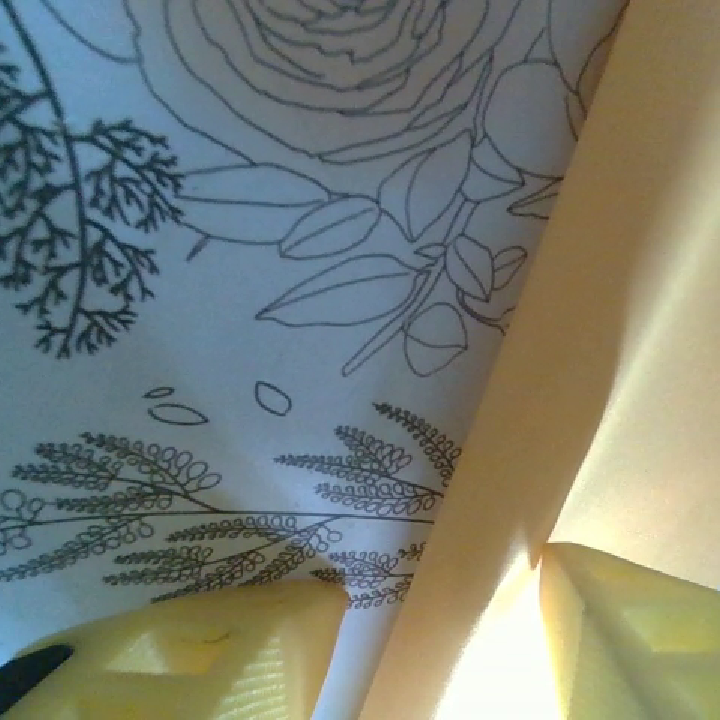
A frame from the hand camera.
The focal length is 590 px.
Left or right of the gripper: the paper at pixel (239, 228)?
left
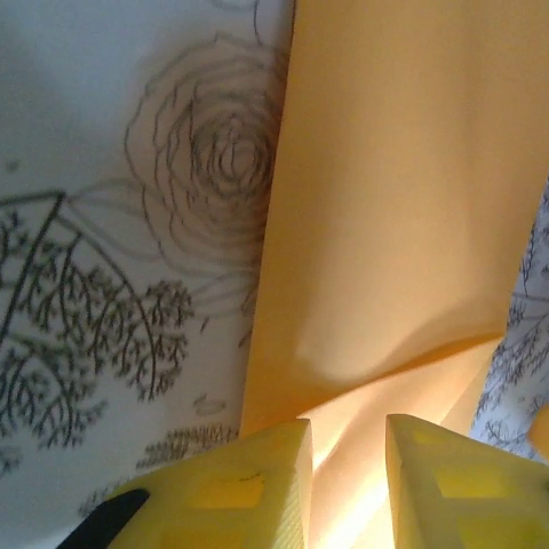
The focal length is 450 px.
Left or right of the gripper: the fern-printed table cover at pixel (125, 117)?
left
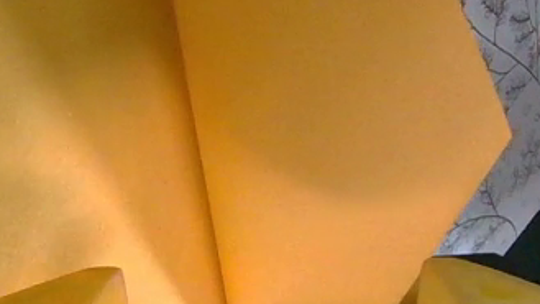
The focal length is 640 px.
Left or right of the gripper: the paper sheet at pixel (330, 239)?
right
